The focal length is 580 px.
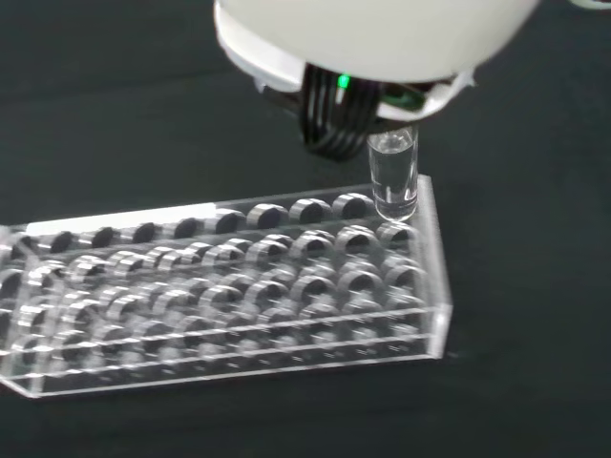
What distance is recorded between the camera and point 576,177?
0.397m

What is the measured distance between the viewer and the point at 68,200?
17.33 inches

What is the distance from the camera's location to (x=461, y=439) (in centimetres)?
32.0

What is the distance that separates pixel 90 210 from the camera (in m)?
0.432

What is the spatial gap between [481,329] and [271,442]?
139mm

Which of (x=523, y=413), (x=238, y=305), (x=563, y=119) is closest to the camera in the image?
(x=523, y=413)

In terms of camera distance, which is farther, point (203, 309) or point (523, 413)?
point (203, 309)

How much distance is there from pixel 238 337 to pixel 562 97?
0.293 m

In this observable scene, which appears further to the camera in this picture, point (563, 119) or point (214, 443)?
point (563, 119)

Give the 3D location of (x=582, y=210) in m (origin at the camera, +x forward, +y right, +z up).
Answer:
(0.384, 0.179, 0.013)

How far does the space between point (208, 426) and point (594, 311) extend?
0.775 ft

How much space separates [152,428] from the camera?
1.126 feet

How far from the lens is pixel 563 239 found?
0.374 m

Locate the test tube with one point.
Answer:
(393,181)

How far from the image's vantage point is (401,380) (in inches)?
13.38

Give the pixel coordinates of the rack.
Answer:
[229,286]

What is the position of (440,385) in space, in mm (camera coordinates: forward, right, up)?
(336, 76, -90)

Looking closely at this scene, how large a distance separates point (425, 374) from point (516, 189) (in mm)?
146

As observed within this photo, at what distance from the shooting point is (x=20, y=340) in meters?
0.363
